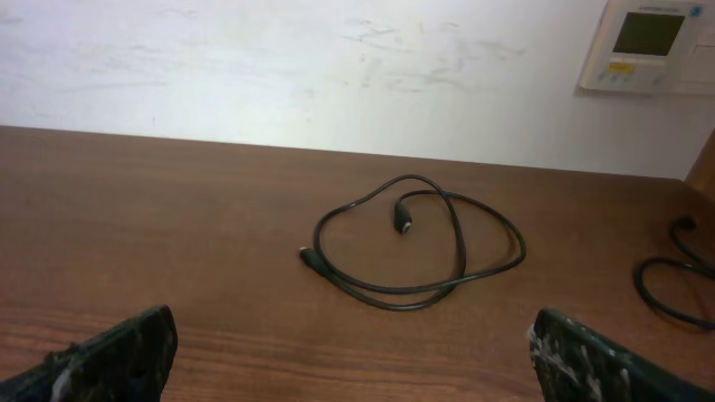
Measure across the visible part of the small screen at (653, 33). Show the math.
True size ≈ 8.0 cm
Endpoints: (620, 31), (676, 35)
Size in pixels = sqrt((676 - 620)^2 + (35 - 31)^2) = 56 px
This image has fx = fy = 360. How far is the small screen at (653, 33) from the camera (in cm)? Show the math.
Depth = focal length * true size / size in pixels = 360 * 8.0 / 56 = 51.4 cm
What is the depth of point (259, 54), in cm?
55.4
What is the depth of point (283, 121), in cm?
60.5
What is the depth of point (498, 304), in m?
0.342
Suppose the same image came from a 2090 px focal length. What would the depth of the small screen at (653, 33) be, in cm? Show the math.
Depth = focal length * true size / size in pixels = 2090 * 8.0 / 56 = 298.6 cm
